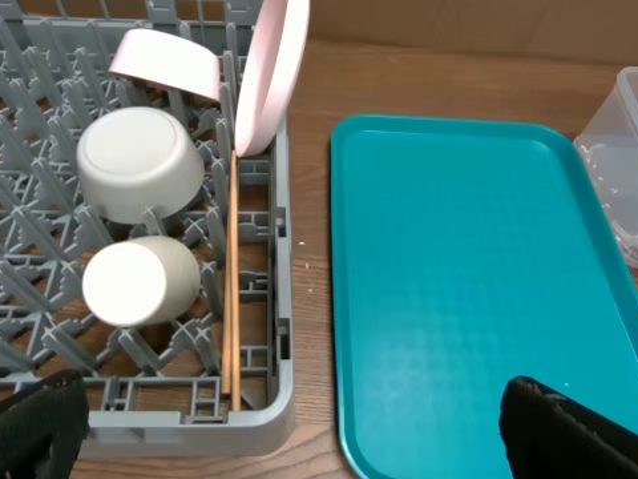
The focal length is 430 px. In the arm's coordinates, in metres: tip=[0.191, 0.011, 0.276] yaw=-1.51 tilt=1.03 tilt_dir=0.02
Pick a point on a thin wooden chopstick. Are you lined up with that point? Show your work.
Thin wooden chopstick: pixel (234, 177)
Where the gripper would land, going straight down: below the picture
Gap right in the picture ≈ -0.045 m
Gap up in the picture ≈ 0.255 m
Picture right, in the arm's axes = (cos(yaw), sin(yaw)) = (cos(-1.51), sin(-1.51)) = (0.061, -0.998)
Picture up, in the arm's axes = (-sin(yaw), cos(yaw)) = (0.998, 0.061)
Move = gap right × picture right + gap up × picture up = -0.045 × (0.061, -0.998) + 0.255 × (0.998, 0.061) = (0.252, 0.060) m
Target = tip + move = (0.191, 0.011) + (0.252, 0.060) = (0.443, 0.071) m
Length of the move = √(0.252² + 0.060²) = 0.259 m
Lined up (within 0.02 m)? 0.259 ≥ 0.02, so no
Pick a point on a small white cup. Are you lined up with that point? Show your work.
Small white cup: pixel (142, 272)
Where the gripper would land, going straight down: below the picture
Gap right in the picture ≈ -0.092 m
Gap up in the picture ≈ 0.116 m
Picture right, in the arm's axes = (cos(yaw), sin(yaw)) = (cos(-1.51), sin(-1.51)) = (0.061, -0.998)
Picture up, in the arm's axes = (-sin(yaw), cos(yaw)) = (0.998, 0.061)
Move = gap right × picture right + gap up × picture up = -0.092 × (0.061, -0.998) + 0.116 × (0.998, 0.061) = (0.110, 0.099) m
Target = tip + move = (0.191, 0.011) + (0.110, 0.099) = (0.301, 0.110) m
Length of the move = √(0.110² + 0.099²) = 0.148 m
Lined up (within 0.02 m)? 0.148 ≥ 0.02, so no
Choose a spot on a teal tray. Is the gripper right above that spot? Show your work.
Teal tray: pixel (485, 294)
Where the gripper would land, going straight down: below the picture
Gap right in the picture ≈ 0.209 m
Gap up in the picture ≈ 0.166 m
Picture right, in the arm's axes = (cos(yaw), sin(yaw)) = (cos(-1.51), sin(-1.51)) = (0.061, -0.998)
Picture up, in the arm's axes = (-sin(yaw), cos(yaw)) = (0.998, 0.061)
Move = gap right × picture right + gap up × picture up = 0.209 × (0.061, -0.998) + 0.166 × (0.998, 0.061) = (0.178, -0.198) m
Target = tip + move = (0.191, 0.011) + (0.178, -0.198) = (0.369, -0.187) m
Length of the move = √(0.178² + (-0.198)²) = 0.266 m
Lined up (within 0.02 m)? 0.266 ≥ 0.02, so no
